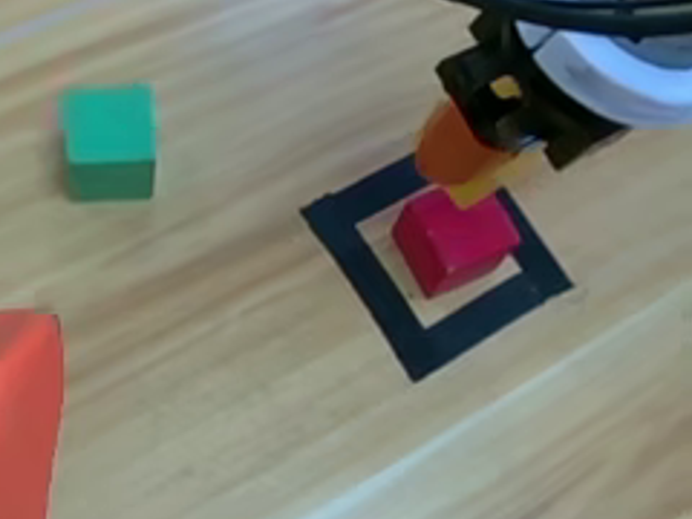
**Where should a robot be, left or right of the teal-green cube at pixel (108, 122), to push it away from the side edge of the picture it's nearest?**
Left.

**If the arm picks up the red cube at pixel (448, 240) and sets it down on the teal-green cube at pixel (108, 122), is its sideways motion in the image rightward?**
No.

